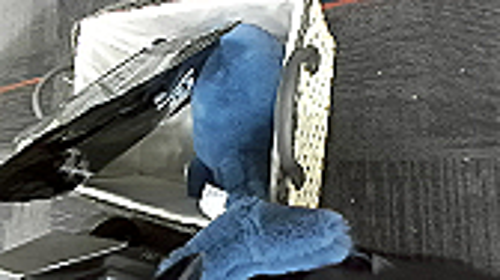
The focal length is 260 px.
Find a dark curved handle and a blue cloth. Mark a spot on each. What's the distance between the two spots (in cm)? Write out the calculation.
Dark curved handle: pixel (305, 55), depth ≈ 24.7 cm
Blue cloth: pixel (269, 239), depth ≈ 19.5 cm
Difference across the image ≈ 16.1 cm
Depth difference = 24.7 − 19.5 = 5.2 cm
Total distance = √(difference across the image² + depth difference²) = √(16.1² + 5.2²) = 16.9 cm
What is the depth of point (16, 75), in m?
0.873
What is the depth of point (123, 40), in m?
0.450
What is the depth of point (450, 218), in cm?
33.3
